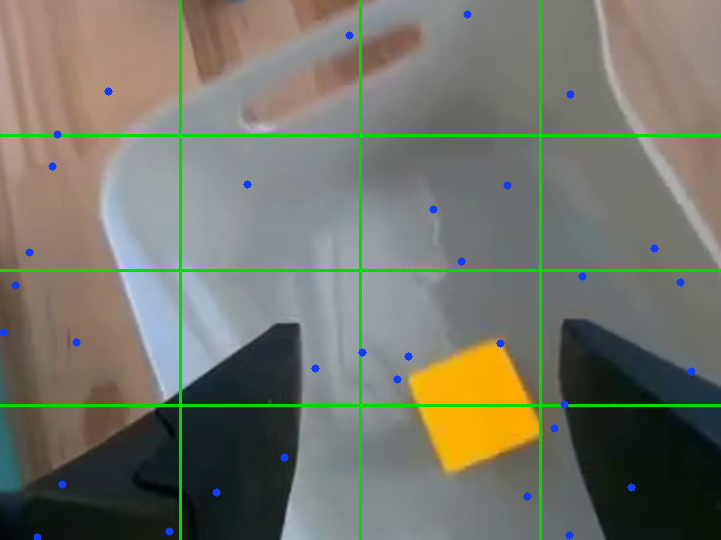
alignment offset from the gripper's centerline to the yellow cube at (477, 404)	21 millimeters to the right and 63 millimeters down
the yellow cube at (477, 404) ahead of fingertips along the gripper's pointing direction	76 millimeters
